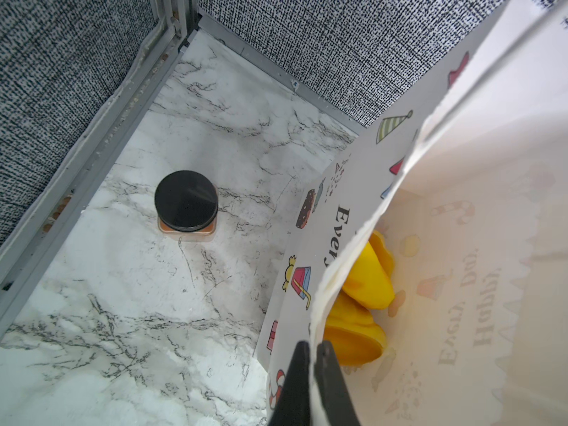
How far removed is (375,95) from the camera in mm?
356

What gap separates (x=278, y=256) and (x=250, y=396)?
0.484 feet

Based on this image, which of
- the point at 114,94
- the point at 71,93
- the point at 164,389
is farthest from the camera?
the point at 114,94

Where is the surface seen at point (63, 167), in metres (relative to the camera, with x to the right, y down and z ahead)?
(-0.251, -0.049, 0.299)

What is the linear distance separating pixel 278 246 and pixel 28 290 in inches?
9.19

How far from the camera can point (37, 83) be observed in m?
0.247

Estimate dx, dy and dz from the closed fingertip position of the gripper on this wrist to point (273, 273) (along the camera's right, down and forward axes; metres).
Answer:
(-0.021, 0.020, 0.203)

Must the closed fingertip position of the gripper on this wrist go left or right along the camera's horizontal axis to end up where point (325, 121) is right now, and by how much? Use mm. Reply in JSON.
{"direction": "right", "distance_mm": 55}

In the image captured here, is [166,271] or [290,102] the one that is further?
[290,102]

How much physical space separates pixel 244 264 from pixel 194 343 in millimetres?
90

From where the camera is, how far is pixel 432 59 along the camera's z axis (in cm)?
28.9

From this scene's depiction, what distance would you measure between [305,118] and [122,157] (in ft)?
0.758

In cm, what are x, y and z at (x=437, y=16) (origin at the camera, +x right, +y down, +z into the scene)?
(17.2, -20.6, 25.3)

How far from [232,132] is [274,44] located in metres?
0.145

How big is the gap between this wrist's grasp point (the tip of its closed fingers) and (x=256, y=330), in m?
0.207

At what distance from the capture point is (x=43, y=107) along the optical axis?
26.2 cm

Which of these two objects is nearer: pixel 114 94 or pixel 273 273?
pixel 273 273

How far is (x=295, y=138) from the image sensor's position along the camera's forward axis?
340 mm

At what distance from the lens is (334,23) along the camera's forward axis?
301 millimetres

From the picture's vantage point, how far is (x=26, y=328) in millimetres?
228

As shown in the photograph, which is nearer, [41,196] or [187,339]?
[187,339]

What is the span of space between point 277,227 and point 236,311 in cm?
10.3

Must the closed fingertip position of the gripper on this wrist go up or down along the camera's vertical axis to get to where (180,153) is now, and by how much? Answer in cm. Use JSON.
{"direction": "up", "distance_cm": 11.6}

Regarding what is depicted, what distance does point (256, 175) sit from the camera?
1.025 feet

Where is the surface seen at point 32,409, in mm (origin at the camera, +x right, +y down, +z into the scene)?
(-210, 155, 221)

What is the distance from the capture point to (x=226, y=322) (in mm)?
274

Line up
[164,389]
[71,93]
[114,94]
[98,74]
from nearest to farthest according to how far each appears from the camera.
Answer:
[164,389] → [71,93] → [98,74] → [114,94]
